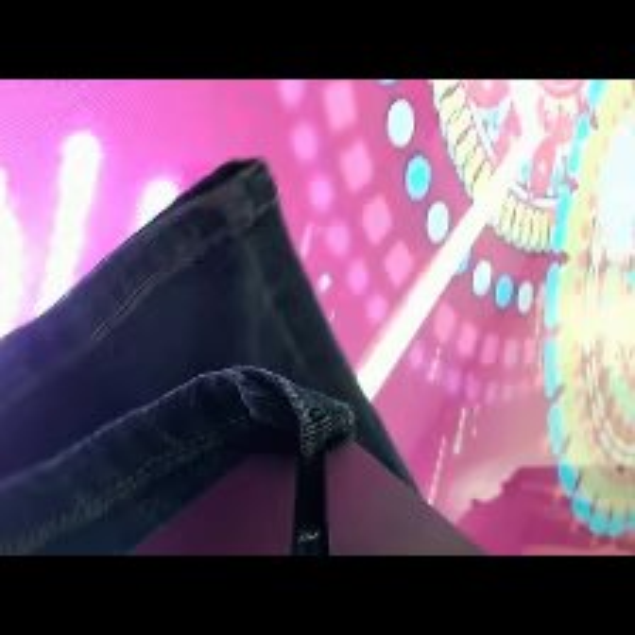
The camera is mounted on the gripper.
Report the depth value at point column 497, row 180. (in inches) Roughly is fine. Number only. 18
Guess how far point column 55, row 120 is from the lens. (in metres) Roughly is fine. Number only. 0.24
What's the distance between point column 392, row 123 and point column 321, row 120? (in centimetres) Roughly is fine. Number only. 5
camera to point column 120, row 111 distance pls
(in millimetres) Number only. 257
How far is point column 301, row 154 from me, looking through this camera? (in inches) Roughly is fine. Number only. 13
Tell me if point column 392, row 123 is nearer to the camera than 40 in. Yes
